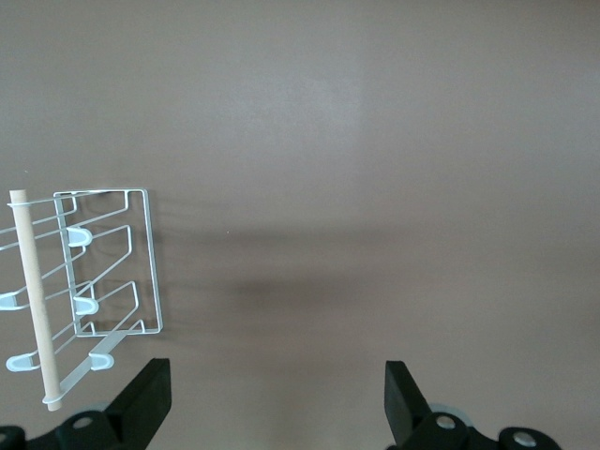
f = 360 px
Operator: In this picture, how far from the camera is the surface at <485, 404>, in cm?
Robot: 61.8 cm
Operator: So how far is the surface at <335, 431> from the surface at <578, 382>, in cm?
Robot: 42.4 cm
Operator: need distance the surface at <164, 353> to the surface at <455, 109>
(Unit: cm)
Robot: 58.5 cm
Operator: In this picture, how far from the camera is the surface at <164, 353>, in cm?
Robot: 58.6 cm
Operator: Please tell me the depth of the surface at <335, 431> as seen from the camera. (Unit: cm)
Robot: 62.2 cm
